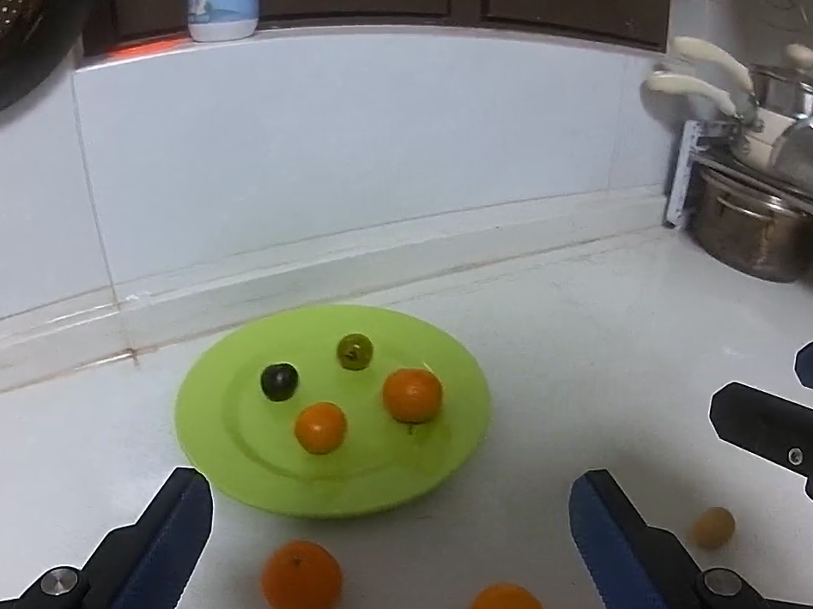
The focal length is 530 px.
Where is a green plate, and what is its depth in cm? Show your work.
Position in the image: (226, 422)
Opposite edges: (174, 412), (492, 412)
Size in pixels = 492 - 174 = 318 px
True size ≈ 21.8 cm
Distance from the camera = focal length · true size / size in pixels = 530 · 21.8 / 318 = 36.3 cm
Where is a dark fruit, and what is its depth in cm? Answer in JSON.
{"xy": [279, 381], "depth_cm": 36.5}
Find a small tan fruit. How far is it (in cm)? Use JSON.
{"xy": [712, 527], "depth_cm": 25.9}
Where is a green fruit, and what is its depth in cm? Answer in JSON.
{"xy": [354, 351], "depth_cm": 39.5}
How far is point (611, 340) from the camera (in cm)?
45.5
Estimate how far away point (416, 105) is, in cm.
45.3
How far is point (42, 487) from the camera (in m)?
0.298
